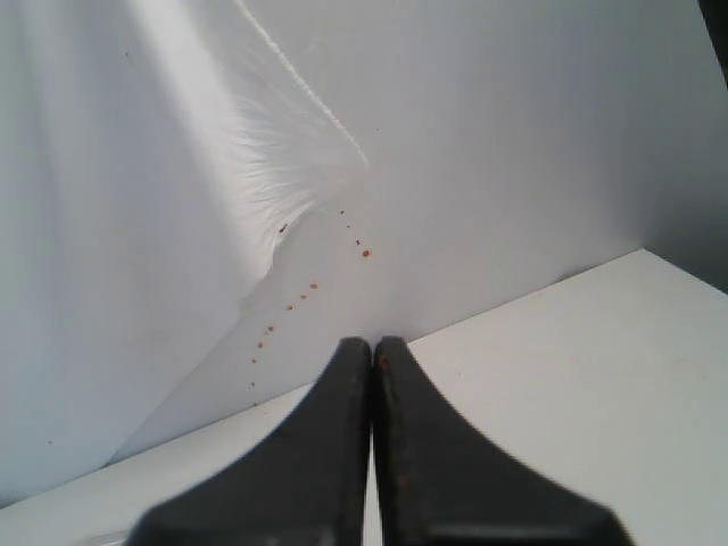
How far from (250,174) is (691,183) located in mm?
533

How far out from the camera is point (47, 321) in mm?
747

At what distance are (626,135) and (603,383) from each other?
0.321m

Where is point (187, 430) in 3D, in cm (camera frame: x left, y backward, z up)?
(25.1, -80.3, -25.7)

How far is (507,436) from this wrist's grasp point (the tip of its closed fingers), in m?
0.412

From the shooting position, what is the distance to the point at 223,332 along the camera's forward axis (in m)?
0.749

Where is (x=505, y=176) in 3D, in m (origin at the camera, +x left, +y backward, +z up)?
(-0.174, -0.691, 0.090)

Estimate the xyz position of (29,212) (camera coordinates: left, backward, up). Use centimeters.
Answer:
(41.3, -69.8, 4.7)

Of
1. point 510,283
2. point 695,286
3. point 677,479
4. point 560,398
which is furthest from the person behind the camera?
point 510,283

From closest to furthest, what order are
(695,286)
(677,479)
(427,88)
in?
(677,479) < (695,286) < (427,88)

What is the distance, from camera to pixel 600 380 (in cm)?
50.9

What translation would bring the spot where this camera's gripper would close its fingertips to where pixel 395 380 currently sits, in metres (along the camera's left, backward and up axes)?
(-0.004, 0.024, 0.011)

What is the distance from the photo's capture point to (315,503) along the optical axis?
58mm

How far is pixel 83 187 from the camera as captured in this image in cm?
68.6

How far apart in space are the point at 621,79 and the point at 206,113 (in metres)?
0.477

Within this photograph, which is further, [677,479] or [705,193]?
[705,193]

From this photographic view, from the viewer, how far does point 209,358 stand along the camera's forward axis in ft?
2.520

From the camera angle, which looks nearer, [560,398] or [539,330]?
[560,398]

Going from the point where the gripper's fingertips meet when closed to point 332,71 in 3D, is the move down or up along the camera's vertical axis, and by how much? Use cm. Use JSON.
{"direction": "up", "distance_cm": 24.2}

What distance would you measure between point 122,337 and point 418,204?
431 mm

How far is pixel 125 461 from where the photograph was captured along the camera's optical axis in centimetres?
80.1

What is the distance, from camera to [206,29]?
0.632 meters

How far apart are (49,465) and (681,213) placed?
93.0cm

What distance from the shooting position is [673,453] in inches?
15.69

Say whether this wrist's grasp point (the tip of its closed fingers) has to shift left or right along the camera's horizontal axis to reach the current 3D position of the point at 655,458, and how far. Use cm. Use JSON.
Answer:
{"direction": "right", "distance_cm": 20.5}

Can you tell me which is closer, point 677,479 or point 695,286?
point 677,479

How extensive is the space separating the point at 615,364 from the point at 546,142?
28.1 cm
